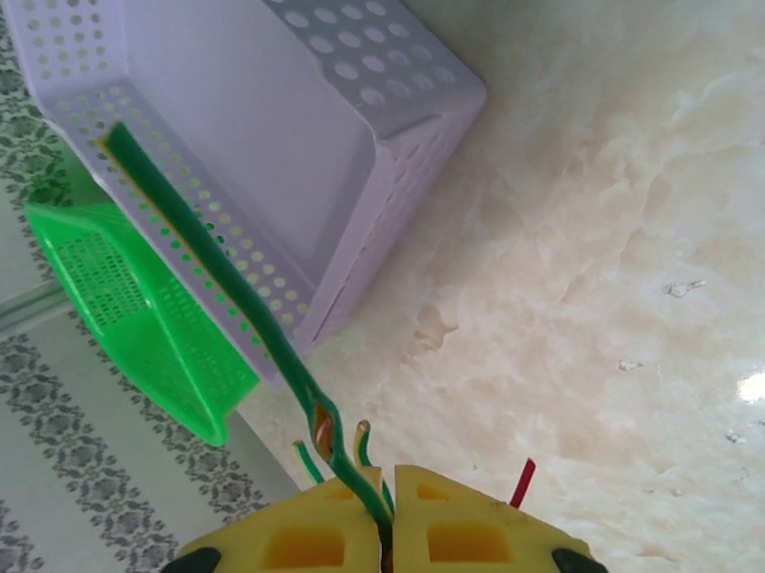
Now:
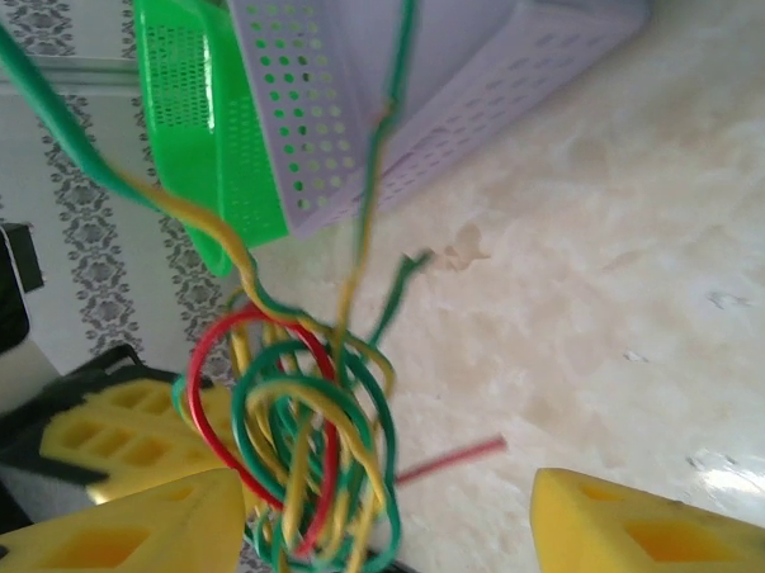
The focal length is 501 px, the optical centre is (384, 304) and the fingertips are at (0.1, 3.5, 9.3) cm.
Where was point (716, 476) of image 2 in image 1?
[760, 442]
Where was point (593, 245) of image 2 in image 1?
[541, 284]
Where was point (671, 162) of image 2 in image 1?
[570, 193]
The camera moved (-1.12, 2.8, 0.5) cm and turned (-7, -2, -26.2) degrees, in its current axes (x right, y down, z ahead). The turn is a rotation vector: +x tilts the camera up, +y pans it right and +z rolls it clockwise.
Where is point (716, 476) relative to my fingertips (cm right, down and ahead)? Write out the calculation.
In image 1: (760, 442)
Lens distortion: small
Corrected for the turn = (760, 442) rotated by (7, 2, 26.2) degrees = (685, 533)
Parallax in y = 533 - 476 = 57 px
Pixels from centre = 533 - 304 = 229 px
Depth = (focal length * move down - pixels from centre * move ahead) / parallax = (501 * 2.8 - 229 * 0.5) / 57 = (1402.8 - 114.5) / 57 = 1288.3 / 57 = 22.6 cm
Right of the camera ≈ 15.2 cm
Down from the camera ≈ 7.9 cm
Offset = (right, down, depth) - fingertips = (15.2, 7.9, 22.6) - (0.1, 3.5, 9.3) = (15.1, 4.4, 13.3) cm
Between the fingers? no
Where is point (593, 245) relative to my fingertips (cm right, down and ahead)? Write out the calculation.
In image 1: (541, 284)
Lens distortion: small
Corrected for the turn = (541, 284) rotated by (7, 2, 26.2) degrees = (567, 301)
Parallax in y = 301 - 245 = 56 px
Pixels from centre = 301 - 304 = -3 px
Depth = (focal length * move down - pixels from centre * move ahead) / parallax = (501 * 2.8 - (-3) * 0.5) / 56 = (1402.8 - (-1.5)) / 56 = 1404.3 / 56 = 25.1 cm
Right of the camera = (x - centre x) * depth / focal length = (593 - 384) * 25.1 / 501 = 10.5 cm
Down from the camera = (y - centre y) * depth / focal length = (245 - 304) * 25.1 / 501 = -3.0 cm
Offset = (right, down, depth) - fingertips = (10.5, -3.0, 25.1) - (0.1, 3.5, 9.3) = (10.4, -6.5, 15.8) cm
Between the fingers? no
